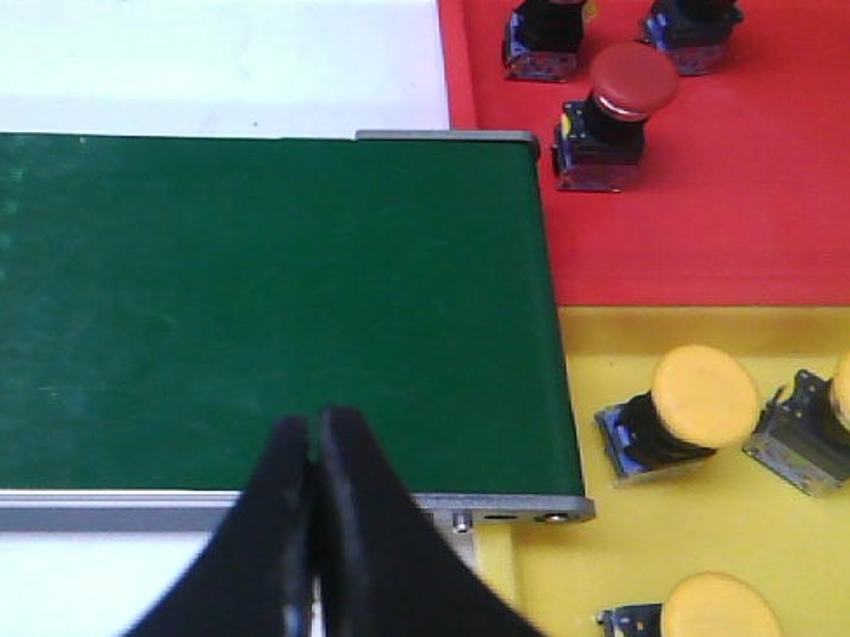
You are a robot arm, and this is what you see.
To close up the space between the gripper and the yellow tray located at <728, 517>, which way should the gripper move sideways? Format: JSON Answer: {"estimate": "right"}
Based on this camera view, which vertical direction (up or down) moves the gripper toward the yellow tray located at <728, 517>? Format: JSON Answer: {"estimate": "down"}
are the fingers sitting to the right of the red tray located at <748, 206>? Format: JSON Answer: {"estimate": false}
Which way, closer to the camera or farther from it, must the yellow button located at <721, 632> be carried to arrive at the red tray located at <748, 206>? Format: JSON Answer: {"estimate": "farther"}
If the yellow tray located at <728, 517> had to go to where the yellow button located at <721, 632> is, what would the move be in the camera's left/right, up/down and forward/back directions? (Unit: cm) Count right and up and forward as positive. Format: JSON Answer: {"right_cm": -4.6, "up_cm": -0.8, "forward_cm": -9.0}
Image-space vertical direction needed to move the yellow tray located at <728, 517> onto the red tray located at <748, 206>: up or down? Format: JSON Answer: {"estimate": "up"}
